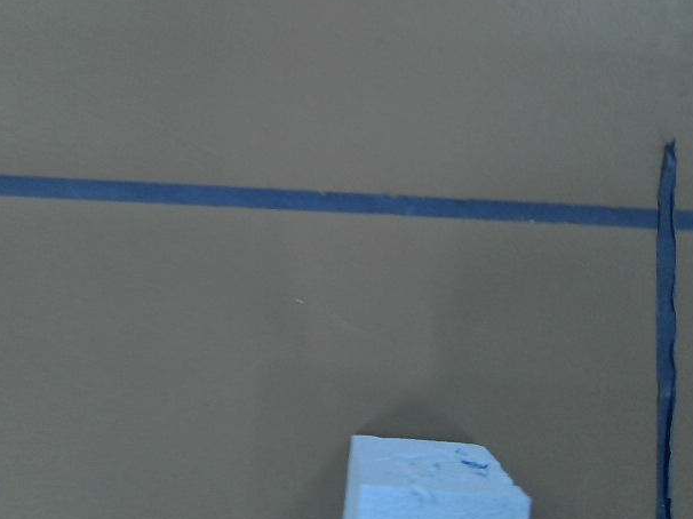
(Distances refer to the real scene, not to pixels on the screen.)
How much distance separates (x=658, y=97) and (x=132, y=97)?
0.259 metres

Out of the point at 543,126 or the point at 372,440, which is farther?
the point at 543,126

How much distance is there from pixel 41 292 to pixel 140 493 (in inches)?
4.07

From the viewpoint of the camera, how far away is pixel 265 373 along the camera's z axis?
24.8 centimetres

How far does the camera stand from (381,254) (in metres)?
0.254

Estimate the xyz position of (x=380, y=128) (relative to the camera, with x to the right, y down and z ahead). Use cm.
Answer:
(1.6, -6.4, 25.9)

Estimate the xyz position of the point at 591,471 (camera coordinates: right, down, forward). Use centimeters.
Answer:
(11.5, 10.0, 25.0)

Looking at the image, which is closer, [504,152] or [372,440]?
[372,440]

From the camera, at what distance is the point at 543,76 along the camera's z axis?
265mm

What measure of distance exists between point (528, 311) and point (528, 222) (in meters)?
0.043

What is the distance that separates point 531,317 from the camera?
25.5 centimetres

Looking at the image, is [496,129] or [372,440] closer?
[372,440]

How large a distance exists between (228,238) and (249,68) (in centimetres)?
8.4

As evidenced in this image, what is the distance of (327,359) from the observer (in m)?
0.249

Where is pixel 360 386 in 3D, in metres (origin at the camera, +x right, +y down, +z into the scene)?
(0.007, 0.060, 0.249)

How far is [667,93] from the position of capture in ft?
0.874

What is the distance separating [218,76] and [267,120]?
0.032 metres

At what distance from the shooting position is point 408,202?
0.257 metres

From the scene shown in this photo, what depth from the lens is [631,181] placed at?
0.859 feet

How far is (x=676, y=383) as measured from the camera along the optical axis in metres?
0.254

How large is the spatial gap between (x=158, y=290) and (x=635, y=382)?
0.230 metres
